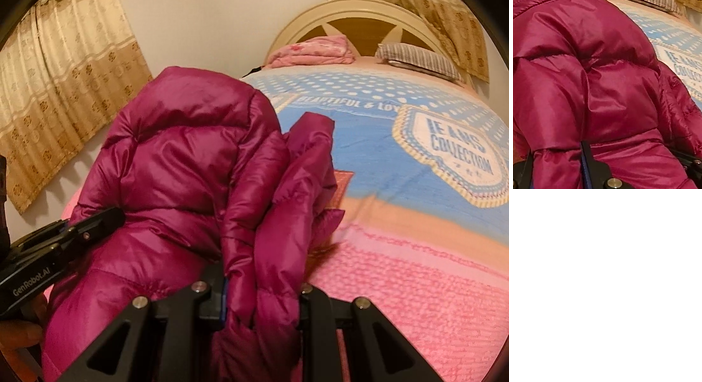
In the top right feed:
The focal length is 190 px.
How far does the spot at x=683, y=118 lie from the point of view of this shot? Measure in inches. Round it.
8 in or so.
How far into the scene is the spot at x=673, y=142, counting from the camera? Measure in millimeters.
Somewhere near 182 mm.
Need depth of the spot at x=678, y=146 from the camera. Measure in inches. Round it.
It's roughly 7 in from the lens.
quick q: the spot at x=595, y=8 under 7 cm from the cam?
no
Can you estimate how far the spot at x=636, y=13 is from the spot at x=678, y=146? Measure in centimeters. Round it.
About 94 cm, straight-line.
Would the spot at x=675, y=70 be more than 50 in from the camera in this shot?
no
